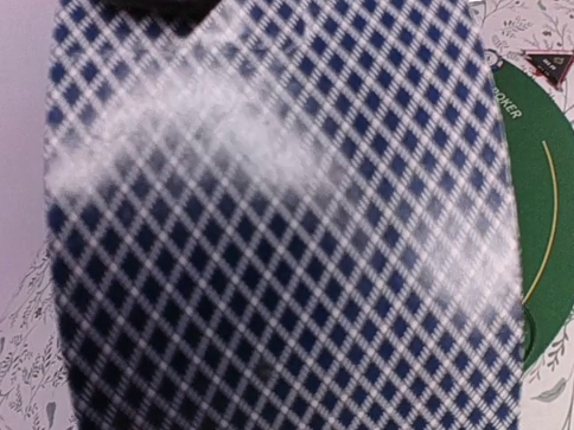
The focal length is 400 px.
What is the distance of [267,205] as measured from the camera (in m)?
0.04

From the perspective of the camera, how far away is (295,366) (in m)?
0.04

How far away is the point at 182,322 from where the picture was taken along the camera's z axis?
0.134 feet

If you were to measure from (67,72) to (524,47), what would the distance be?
0.49 meters

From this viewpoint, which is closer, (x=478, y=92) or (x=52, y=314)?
(x=478, y=92)

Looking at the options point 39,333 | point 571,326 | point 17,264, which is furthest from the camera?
point 17,264

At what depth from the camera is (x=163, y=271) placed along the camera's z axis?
41 millimetres

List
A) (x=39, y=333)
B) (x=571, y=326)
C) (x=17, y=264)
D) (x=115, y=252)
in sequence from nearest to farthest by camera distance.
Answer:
(x=115, y=252) → (x=571, y=326) → (x=39, y=333) → (x=17, y=264)

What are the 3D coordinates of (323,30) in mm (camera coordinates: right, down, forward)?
(4, -21, 43)

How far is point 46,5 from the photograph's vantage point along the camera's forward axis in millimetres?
428

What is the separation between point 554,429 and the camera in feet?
0.67

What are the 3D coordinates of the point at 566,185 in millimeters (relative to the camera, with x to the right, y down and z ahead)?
(237, -25, 286)

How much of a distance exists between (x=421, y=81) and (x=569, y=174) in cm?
33.7

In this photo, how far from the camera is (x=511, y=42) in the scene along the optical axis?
394 mm

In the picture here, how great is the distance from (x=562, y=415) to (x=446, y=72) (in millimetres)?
280

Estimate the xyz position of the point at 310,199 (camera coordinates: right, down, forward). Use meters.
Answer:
(0.002, -0.002, 0.042)

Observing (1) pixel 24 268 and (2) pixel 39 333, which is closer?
(2) pixel 39 333

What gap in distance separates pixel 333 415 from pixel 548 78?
0.44 metres

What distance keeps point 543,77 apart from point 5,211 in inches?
26.84

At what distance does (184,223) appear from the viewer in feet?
0.14

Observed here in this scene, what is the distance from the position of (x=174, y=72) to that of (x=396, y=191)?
0.03 metres

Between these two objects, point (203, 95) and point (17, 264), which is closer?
point (203, 95)

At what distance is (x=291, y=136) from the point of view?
4.2 cm
